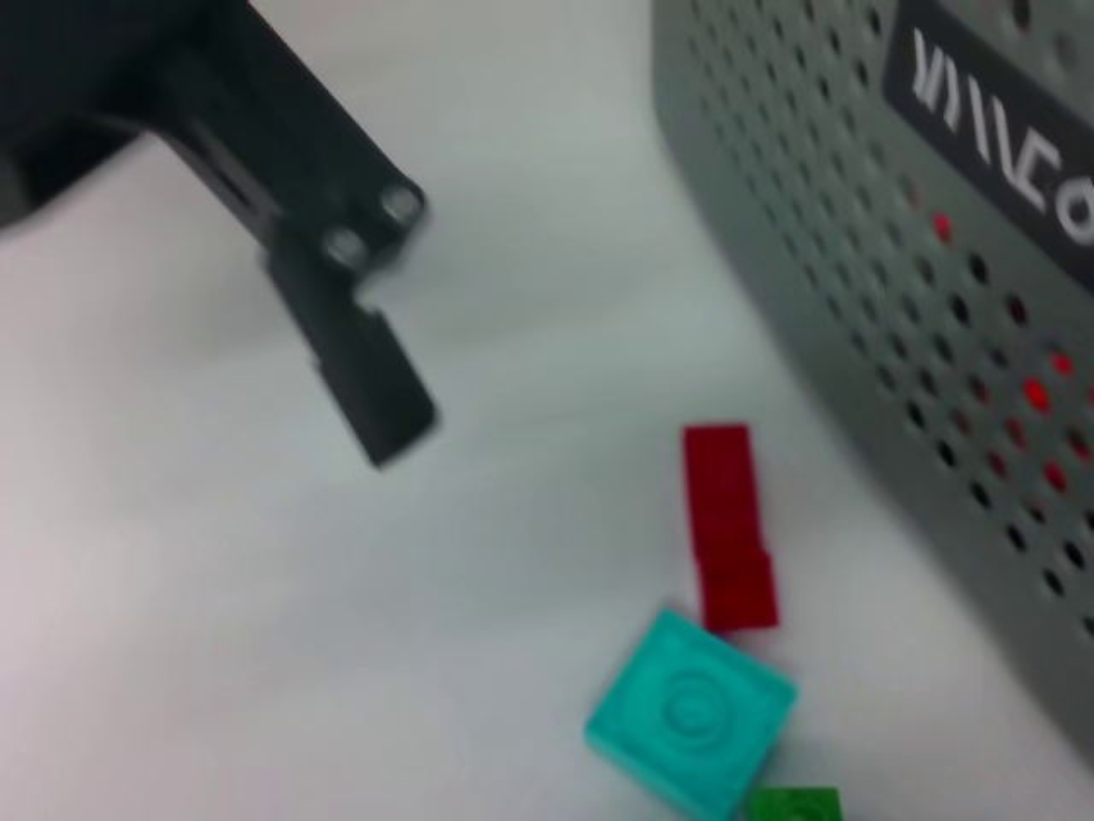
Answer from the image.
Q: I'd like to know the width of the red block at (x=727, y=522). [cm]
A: 1.6cm
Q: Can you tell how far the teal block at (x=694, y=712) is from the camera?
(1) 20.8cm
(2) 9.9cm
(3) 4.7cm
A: 1
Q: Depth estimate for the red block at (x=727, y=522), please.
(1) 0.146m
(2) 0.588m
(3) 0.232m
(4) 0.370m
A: 3
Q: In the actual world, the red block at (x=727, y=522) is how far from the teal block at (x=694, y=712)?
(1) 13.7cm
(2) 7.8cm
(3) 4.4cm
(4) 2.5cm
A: 3
